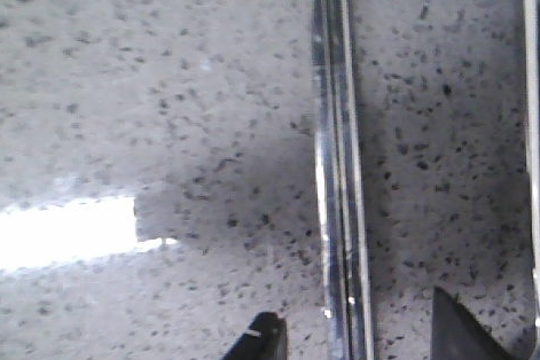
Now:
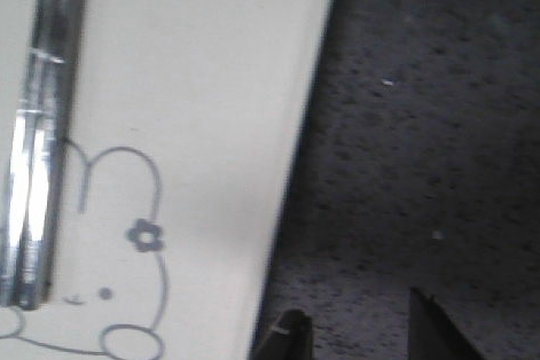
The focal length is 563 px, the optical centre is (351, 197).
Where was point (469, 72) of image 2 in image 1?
[54, 37]
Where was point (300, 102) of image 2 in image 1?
out of view
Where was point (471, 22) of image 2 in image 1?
out of view
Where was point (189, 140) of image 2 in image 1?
out of view
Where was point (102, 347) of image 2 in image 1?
out of view
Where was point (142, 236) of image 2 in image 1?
out of view
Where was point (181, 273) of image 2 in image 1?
out of view
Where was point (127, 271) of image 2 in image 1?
out of view
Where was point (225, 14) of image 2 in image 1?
out of view
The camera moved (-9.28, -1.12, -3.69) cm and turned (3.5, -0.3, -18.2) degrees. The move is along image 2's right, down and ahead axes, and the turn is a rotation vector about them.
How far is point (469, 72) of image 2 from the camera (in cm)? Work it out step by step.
Match in image 1: (54, 37)
Lens distortion: small
With the camera's turn undone = (54, 37) rotated by (-3.5, 0.3, 18.2) degrees = (122, -8)
Disparity in x = 122 - 469 = -347 px
Pixels from centre = 122 - 351 = -229 px
Depth = (focal length * move right - pixels from centre * move ahead) / disparity = (563 * (-9.28) - (-229) * (-3.69)) / (-347) = (-5224.64 - 845.01) / (-347) = -6069.65 / (-347) = 17.5 cm
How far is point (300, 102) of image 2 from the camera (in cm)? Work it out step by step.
Match in image 1: out of view, so can't triangulate
Depth: about 17.0 cm
